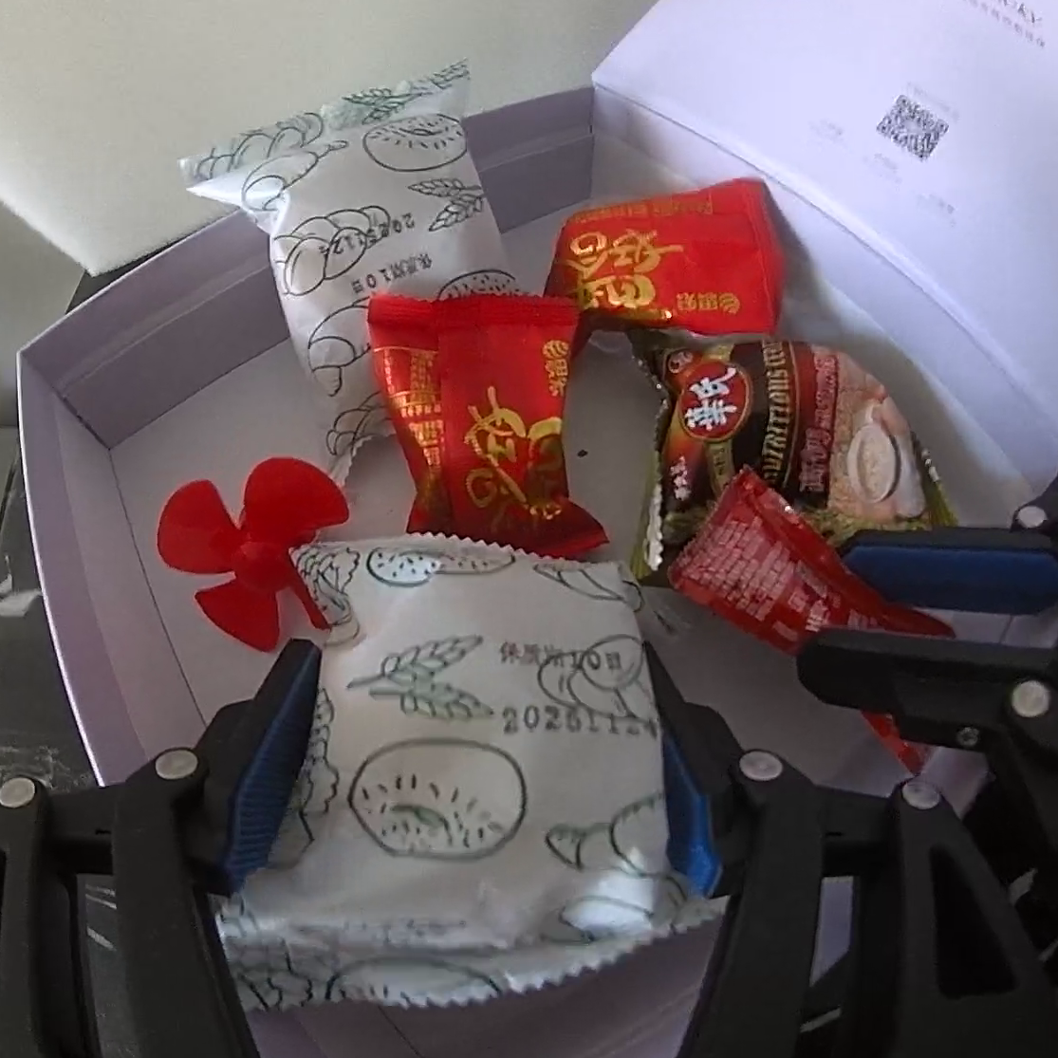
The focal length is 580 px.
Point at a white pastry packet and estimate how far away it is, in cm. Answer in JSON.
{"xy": [365, 193], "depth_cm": 12.8}
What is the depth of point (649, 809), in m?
0.074
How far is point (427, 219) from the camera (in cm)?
13.6
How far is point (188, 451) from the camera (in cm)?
17.2
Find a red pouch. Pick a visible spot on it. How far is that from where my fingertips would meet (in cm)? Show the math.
Where the fingertips would meet: at (471, 643), depth ≈ 13.1 cm
Red pouch: at (471, 372), depth ≈ 13.5 cm
Forward = object depth − fingertip depth = 13.5 − 13.1 = 0.4 cm
Right of the fingertips ≈ 0.0 cm
Down from the fingertips ≈ -6.3 cm
Distance = √(forward² + right² + down²) = √(0.4² + 0.0² + (-6.3)²) = 6.3 cm
